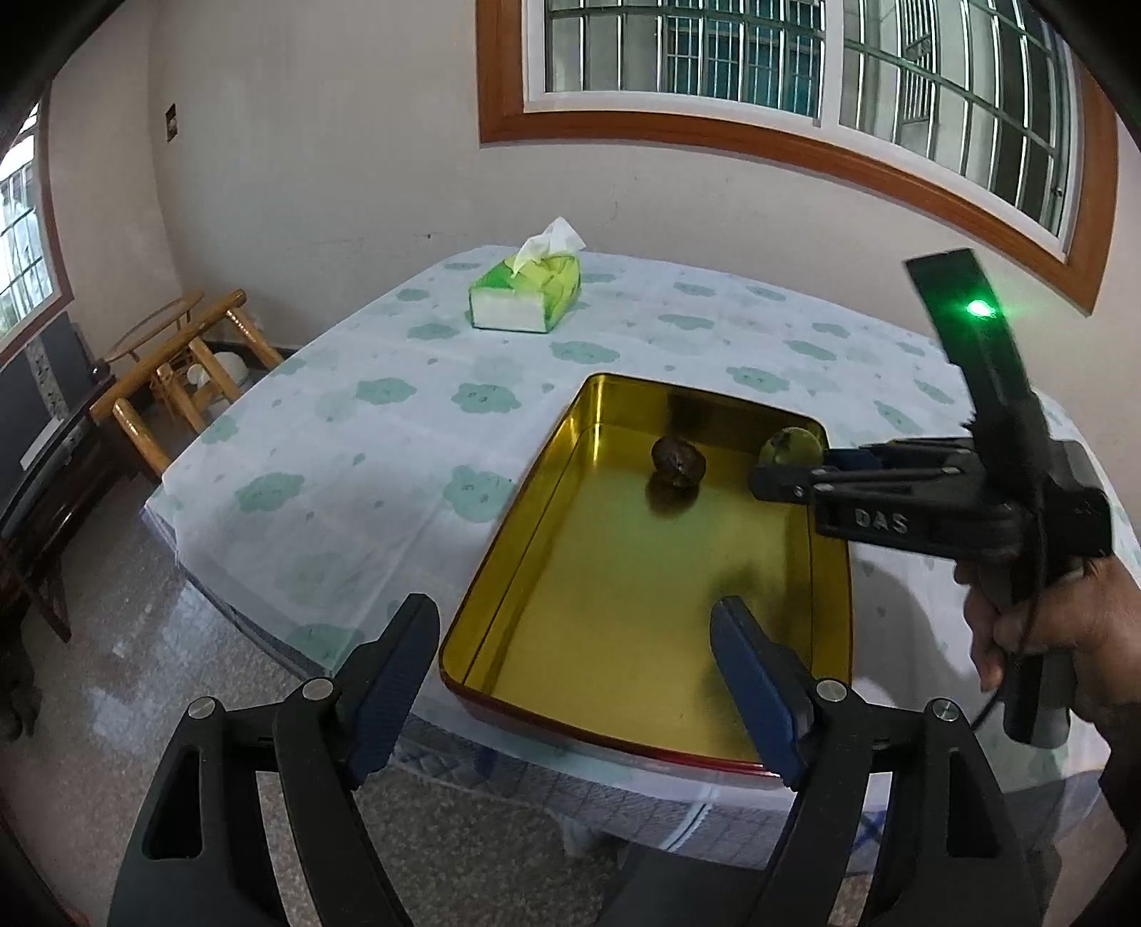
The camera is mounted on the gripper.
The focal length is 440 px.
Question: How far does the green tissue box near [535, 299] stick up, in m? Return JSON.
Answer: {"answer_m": 0.056}

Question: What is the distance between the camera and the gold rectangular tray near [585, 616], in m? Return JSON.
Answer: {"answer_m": 0.230}

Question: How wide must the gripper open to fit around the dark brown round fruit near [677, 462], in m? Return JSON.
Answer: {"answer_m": 0.039}

